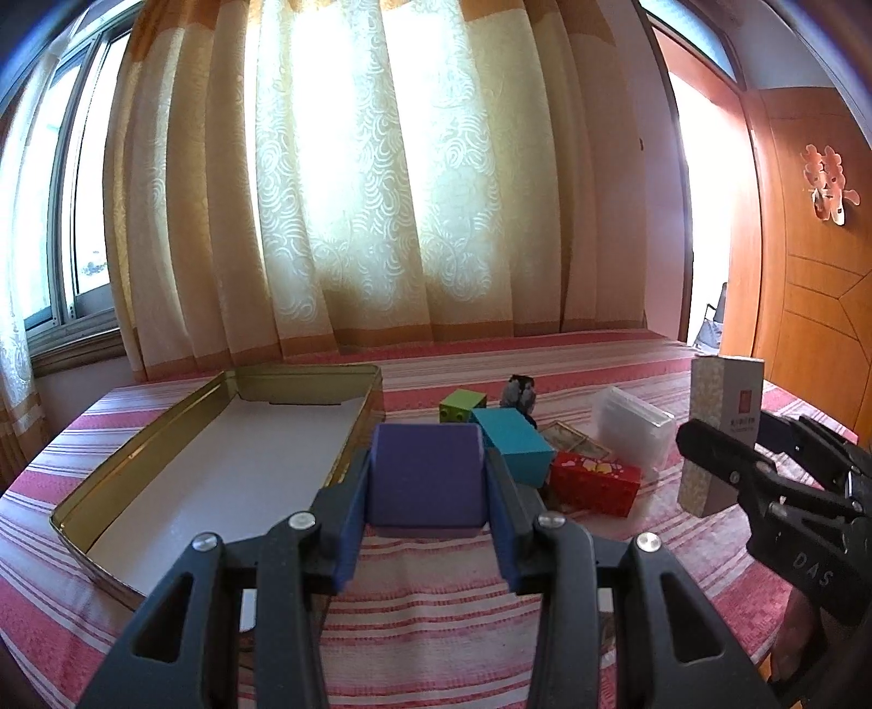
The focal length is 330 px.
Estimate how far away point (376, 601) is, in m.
0.14
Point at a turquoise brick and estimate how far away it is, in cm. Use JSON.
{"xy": [507, 432], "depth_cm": 21.8}
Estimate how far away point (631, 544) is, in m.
0.06
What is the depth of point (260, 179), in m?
0.39
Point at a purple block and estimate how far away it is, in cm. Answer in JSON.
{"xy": [428, 468], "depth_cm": 10.6}
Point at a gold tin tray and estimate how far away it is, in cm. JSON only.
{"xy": [146, 449], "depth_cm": 20.9}
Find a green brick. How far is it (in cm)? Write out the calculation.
Location: (455, 407)
Endpoints: (440, 405), (485, 405)
Apparent size = 485 − 440 = 45 px
Physical size ≈ 4.2 cm
Distance = focal length × physical size / apparent size = 330 × 4.2 / 45 = 30.8 cm
